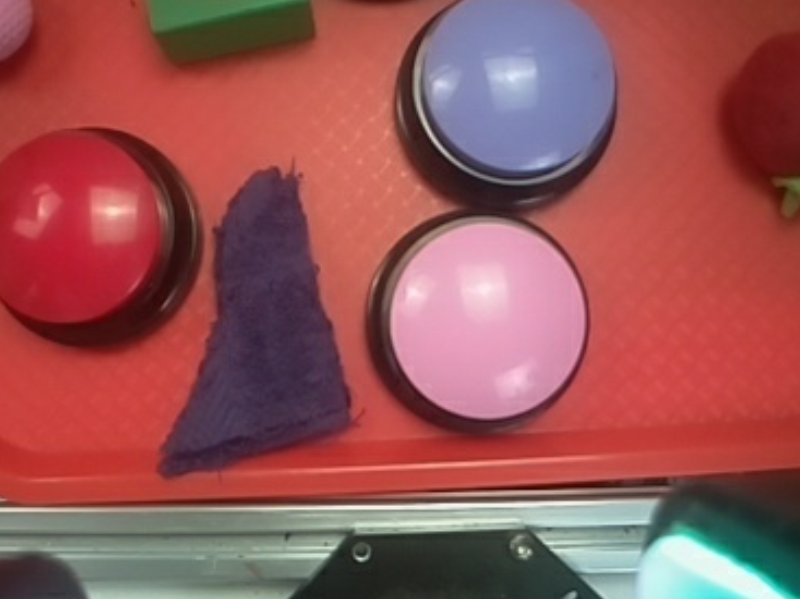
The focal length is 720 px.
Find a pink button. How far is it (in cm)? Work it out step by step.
Position in the image: (482, 316)
Edges: (369, 323), (587, 323)
Size in pixels = 587 − 369 = 218 px
Actual size ≈ 7.8 cm
Depth = focal length × actual size ÷ size in pixels = 720 × 7.8 ÷ 218 = 25.8 cm
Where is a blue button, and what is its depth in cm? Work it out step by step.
Position in the image: (515, 86)
Edges: (413, 86), (615, 86)
Size in pixels = 615 − 413 = 202 px
Actual size ≈ 7.3 cm
Depth = focal length × actual size ÷ size in pixels = 720 × 7.3 ÷ 202 = 26.0 cm
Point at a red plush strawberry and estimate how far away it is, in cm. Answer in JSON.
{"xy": [796, 109], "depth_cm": 25.7}
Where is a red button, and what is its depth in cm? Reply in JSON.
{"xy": [77, 229], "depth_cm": 24.9}
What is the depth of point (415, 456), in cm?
27.3
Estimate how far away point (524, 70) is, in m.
0.253
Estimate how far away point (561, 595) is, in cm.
25.4
